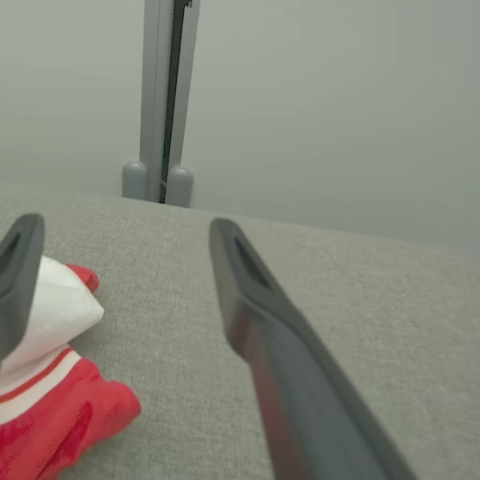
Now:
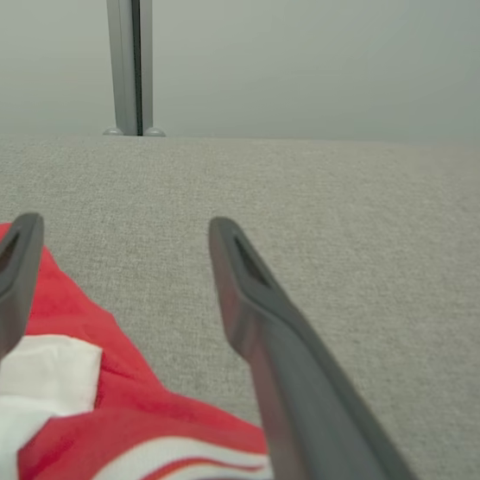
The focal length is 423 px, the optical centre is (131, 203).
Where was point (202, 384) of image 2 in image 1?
out of view
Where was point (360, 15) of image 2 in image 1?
[438, 73]
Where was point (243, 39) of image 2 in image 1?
[297, 83]
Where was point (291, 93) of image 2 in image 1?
[342, 148]
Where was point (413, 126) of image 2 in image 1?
[477, 199]
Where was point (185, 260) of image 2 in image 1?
out of view
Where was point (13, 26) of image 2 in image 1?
[34, 39]
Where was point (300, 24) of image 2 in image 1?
[366, 74]
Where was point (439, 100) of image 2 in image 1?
out of view
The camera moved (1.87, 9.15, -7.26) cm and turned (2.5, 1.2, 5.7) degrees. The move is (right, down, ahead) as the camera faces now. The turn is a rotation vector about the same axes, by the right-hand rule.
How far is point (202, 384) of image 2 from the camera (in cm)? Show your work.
Match in image 1: out of view, so can't triangulate
Depth by eye: about 18.3 cm
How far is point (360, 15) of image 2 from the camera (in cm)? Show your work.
Match in image 1: (438, 73)
Lens distortion: too large to triangulate
Depth by eye: about 57.0 cm
